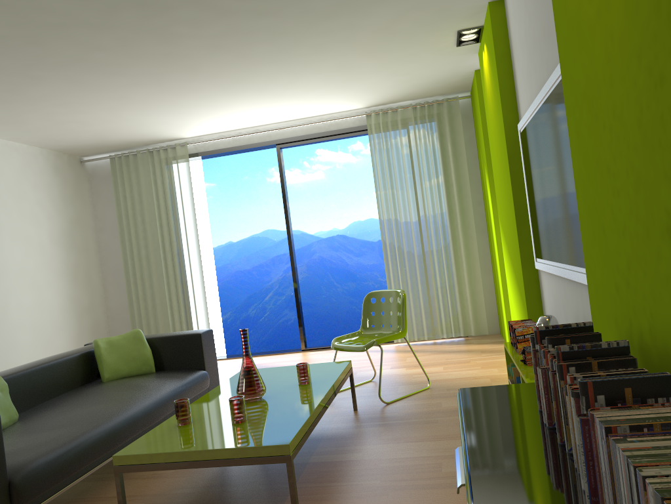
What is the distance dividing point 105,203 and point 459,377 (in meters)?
4.84

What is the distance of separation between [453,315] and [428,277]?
1.59ft

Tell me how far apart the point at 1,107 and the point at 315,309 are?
882cm

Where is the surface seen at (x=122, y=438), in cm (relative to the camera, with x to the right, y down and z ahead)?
(-118, 103, 320)

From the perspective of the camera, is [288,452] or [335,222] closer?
[288,452]

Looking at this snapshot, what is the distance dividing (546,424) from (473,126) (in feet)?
17.1

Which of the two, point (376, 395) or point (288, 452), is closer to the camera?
point (288, 452)

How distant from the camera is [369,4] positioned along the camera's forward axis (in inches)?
145

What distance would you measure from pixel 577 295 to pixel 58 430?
2722mm

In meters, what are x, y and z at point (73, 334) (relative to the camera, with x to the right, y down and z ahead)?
(-2.93, 0.92, 6.51)

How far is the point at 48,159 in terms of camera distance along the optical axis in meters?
6.45

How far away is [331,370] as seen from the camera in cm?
379

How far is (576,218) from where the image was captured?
8.09ft

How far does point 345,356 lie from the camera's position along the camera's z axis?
6128 mm

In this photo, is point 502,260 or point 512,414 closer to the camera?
point 512,414

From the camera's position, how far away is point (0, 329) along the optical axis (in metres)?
5.47

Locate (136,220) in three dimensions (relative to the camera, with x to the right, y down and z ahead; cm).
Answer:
(-238, -37, 696)

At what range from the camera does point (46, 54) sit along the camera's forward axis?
3822 millimetres

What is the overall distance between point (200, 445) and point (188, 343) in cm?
204

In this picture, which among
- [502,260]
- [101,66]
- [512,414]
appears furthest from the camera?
[502,260]

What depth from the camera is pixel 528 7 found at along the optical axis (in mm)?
3086

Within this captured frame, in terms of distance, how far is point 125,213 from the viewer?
697 centimetres

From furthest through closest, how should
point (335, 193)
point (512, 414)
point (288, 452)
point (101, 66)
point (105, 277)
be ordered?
point (335, 193) → point (105, 277) → point (101, 66) → point (288, 452) → point (512, 414)
